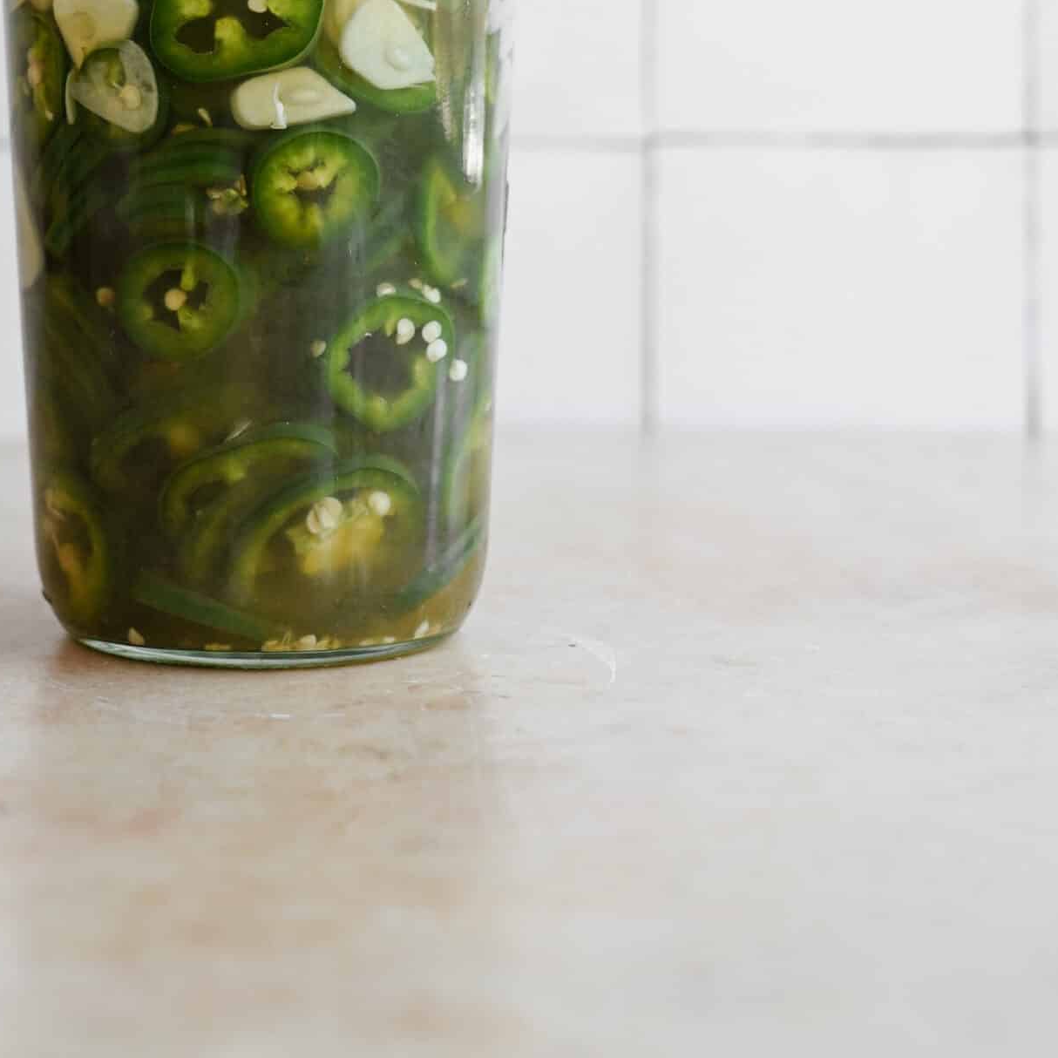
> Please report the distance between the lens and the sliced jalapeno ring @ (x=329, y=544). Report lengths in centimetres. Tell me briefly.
Its depth is about 60.2 cm.
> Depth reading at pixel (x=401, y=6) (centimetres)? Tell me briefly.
It's 59.7 cm away.
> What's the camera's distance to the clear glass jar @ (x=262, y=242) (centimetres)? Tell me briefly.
It's about 59.4 cm away.
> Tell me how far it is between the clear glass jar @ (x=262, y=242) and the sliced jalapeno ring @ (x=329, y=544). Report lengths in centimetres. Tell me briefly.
~5.8 cm
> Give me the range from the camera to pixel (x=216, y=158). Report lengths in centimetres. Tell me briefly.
59.3 cm or so.
